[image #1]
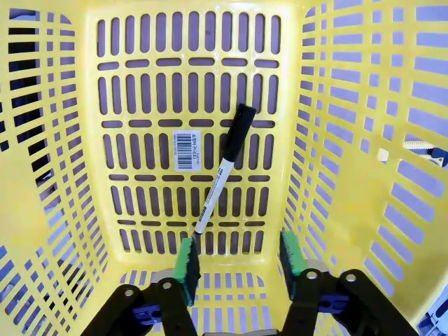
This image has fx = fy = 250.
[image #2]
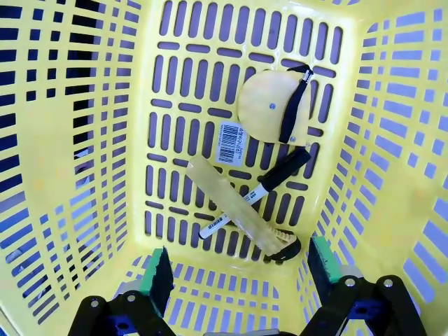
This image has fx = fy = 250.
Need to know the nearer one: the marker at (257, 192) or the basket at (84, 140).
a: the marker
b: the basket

b

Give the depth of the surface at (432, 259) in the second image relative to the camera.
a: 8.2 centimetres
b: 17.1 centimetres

a

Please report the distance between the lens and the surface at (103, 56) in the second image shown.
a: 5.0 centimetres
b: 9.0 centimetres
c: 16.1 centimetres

c

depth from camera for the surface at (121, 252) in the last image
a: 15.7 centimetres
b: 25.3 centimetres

b

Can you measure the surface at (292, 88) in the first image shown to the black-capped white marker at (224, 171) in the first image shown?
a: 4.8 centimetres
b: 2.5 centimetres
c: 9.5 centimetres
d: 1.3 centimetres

c

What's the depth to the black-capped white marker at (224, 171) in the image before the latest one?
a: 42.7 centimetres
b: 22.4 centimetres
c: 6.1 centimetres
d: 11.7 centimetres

b

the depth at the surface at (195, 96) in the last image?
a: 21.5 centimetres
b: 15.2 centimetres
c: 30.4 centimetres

a

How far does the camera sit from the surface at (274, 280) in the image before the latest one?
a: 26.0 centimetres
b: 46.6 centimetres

a

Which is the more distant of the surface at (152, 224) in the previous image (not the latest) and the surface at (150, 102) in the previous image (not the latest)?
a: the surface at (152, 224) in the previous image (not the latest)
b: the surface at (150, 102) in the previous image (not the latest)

a

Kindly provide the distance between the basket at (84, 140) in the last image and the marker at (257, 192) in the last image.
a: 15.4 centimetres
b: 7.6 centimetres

a

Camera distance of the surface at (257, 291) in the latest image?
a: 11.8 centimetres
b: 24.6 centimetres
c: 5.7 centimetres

b

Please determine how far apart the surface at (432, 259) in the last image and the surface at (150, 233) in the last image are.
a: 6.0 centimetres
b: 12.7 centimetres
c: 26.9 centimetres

c

